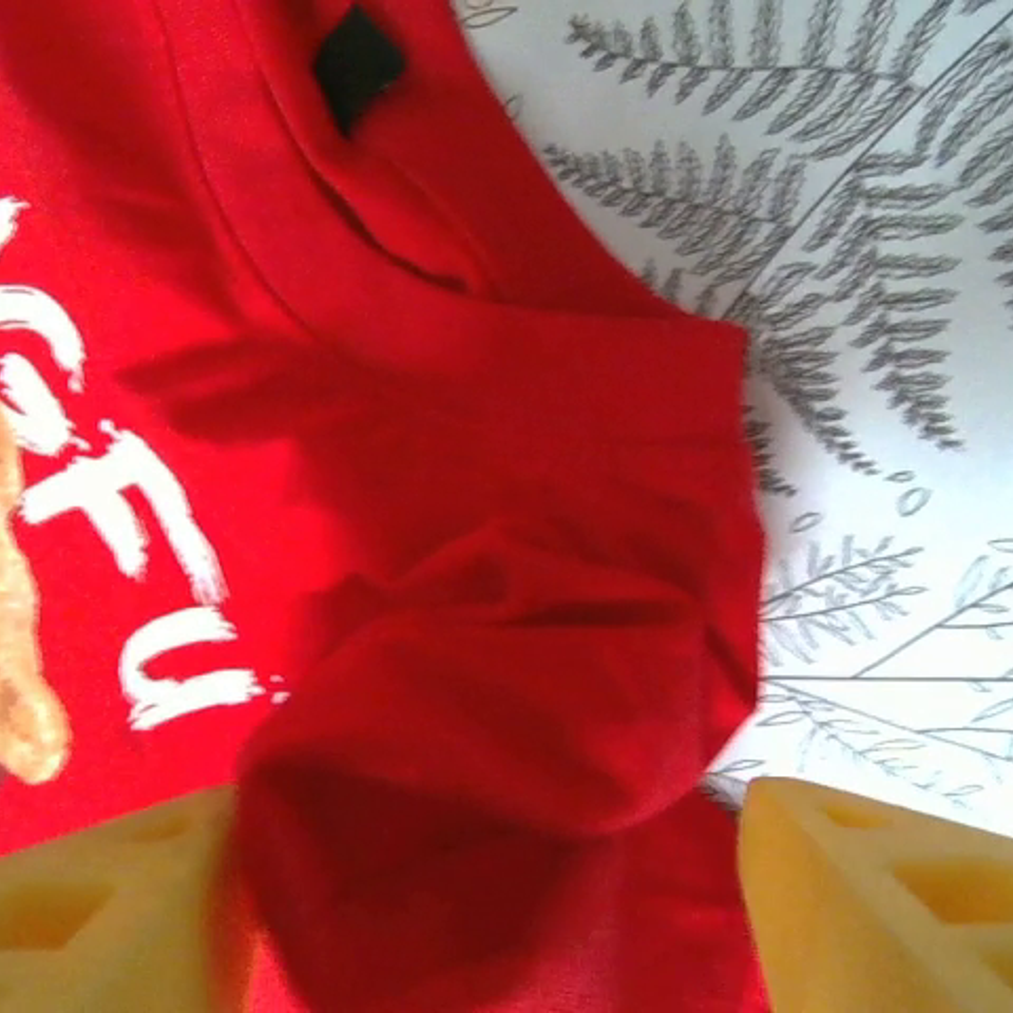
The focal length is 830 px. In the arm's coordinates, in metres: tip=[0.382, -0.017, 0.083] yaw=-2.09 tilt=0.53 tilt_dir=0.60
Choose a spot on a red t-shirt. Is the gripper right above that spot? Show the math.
Red t-shirt: at (374, 459)
Where the gripper would land: (589, 723)
Error right in the image ≈ -0.055 m
Error up in the image ≈ 0.031 m
Image right, in the arm's axes = (cos(yaw), sin(yaw)) = (cos(-2.09), sin(-2.09)) = (-0.496, -0.868)
Image up, in the arm's axes = (-sin(yaw), cos(yaw)) = (0.868, -0.496)
Move = error right × image right + error up × image up = -0.055 × (-0.496, -0.868) + 0.031 × (0.868, -0.496) = (0.054, 0.032) m
Target = tip + move = (0.382, -0.017) + (0.054, 0.032) = (0.436, 0.015) m
Distance to move = √(0.054² + 0.032²) = 0.063 m
Lined up (within 0.02 m)? 0.063 ≥ 0.02, so no
